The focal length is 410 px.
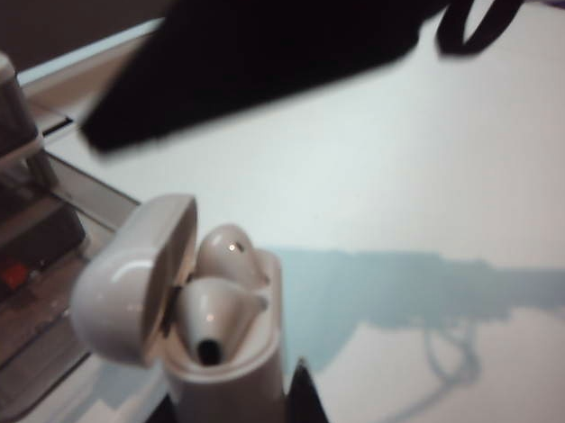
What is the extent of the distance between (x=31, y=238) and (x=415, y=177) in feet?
1.13

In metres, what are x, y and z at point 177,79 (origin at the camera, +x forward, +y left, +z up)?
(0.109, 0.028, 0.035)

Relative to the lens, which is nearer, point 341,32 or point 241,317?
point 241,317

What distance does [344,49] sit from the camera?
112 mm

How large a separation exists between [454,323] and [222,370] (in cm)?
26.9

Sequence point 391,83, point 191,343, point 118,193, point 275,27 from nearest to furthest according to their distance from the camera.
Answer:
point 191,343 → point 275,27 → point 118,193 → point 391,83

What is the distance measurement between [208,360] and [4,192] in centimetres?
30.8

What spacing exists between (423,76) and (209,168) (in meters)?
0.35

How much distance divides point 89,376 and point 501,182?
398 millimetres

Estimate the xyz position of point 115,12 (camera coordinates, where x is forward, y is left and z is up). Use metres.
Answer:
(0.614, 0.247, 0.296)

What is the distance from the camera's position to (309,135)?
47.9cm

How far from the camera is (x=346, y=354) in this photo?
27.7cm

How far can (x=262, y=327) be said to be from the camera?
72 millimetres

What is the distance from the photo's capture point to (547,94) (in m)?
0.55

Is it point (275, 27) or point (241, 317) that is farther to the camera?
point (275, 27)

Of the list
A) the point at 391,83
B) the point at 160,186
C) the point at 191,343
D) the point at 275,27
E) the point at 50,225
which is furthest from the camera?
the point at 391,83

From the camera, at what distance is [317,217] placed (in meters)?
0.38

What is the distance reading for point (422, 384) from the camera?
26.1 cm

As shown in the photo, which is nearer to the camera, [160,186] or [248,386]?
[248,386]

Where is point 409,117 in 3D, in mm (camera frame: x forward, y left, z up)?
(507, -158, 117)

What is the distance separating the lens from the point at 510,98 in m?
0.54

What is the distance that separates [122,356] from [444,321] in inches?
10.93

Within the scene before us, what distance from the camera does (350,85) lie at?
572 millimetres
